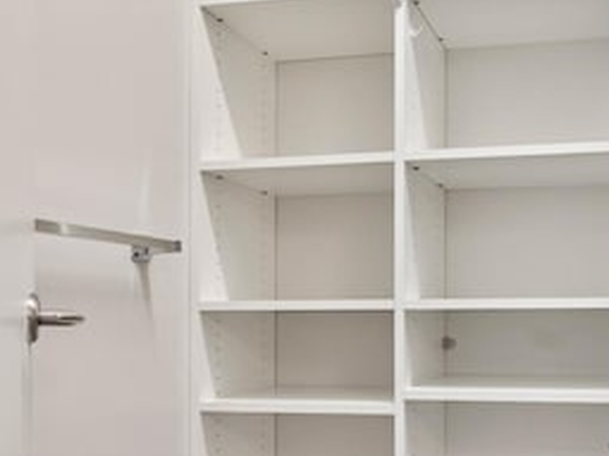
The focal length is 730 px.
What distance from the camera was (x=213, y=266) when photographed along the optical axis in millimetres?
1653

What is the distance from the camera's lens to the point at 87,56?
4.39ft

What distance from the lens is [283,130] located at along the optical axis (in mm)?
1941

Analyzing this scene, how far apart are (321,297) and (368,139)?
15.9 inches

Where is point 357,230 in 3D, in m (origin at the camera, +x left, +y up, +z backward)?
(-0.14, -0.01, -1.82)

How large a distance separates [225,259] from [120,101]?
422 mm

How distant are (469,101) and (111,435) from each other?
1.06 meters

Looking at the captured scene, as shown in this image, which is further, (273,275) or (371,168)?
(273,275)

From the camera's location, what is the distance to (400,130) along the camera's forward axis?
1.41 metres

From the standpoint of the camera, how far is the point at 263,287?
1.85m

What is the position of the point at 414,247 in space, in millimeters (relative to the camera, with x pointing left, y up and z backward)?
(-221, -38, -1447)

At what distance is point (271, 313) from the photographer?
1.87 m

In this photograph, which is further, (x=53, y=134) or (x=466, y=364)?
(x=466, y=364)

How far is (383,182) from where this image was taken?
1671 mm

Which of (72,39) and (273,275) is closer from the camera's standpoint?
(72,39)

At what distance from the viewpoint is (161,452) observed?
145 centimetres

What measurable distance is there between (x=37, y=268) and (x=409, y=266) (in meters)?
0.62

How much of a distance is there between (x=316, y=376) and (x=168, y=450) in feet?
1.48

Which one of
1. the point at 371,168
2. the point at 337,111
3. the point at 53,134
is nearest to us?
the point at 53,134

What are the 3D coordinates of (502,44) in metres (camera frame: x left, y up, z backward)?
(-0.47, 0.43, -1.71)

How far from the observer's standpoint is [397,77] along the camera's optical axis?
142 centimetres

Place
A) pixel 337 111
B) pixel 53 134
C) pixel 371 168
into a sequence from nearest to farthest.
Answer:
pixel 53 134, pixel 371 168, pixel 337 111

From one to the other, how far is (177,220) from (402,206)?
0.46 m
